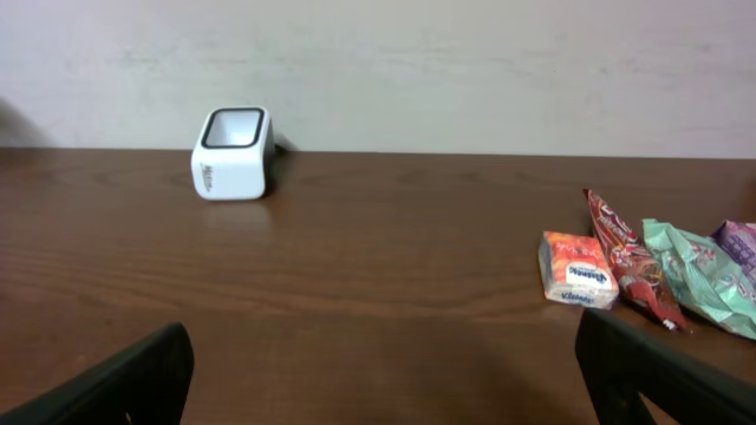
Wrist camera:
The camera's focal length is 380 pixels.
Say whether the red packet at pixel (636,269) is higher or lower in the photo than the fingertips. higher
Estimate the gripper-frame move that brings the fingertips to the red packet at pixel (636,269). right 231mm, down 117mm, forward 216mm
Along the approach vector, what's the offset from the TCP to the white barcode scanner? about 383mm
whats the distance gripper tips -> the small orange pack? about 287mm
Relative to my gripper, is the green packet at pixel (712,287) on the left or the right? right
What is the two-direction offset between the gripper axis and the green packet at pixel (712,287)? right 257mm, down 102mm
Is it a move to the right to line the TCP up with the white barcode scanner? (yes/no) no
